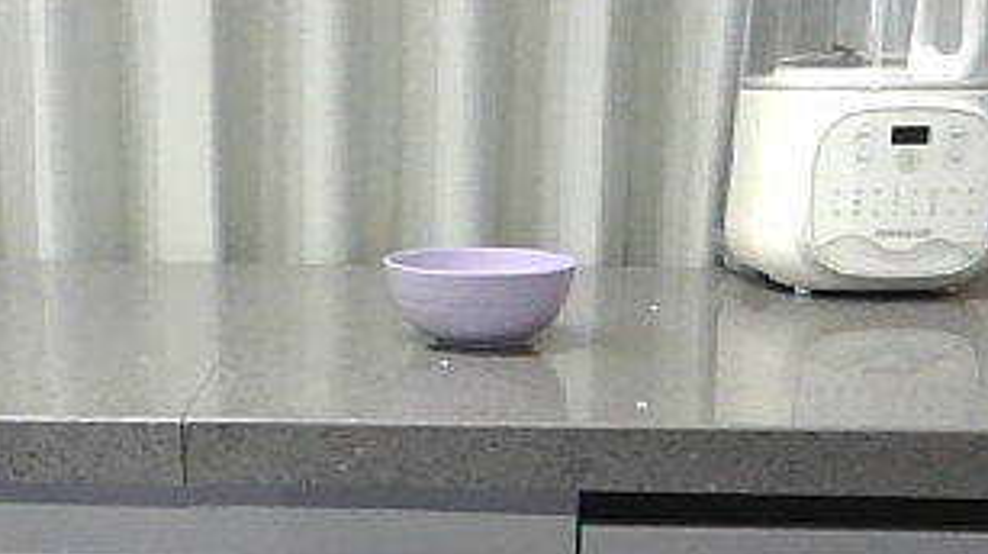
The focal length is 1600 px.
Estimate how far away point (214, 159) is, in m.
1.503
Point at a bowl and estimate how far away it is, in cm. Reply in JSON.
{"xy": [474, 297], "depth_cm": 106.3}
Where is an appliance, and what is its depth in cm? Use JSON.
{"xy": [870, 88], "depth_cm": 126.1}
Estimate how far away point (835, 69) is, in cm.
131.3
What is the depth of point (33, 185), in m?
1.543
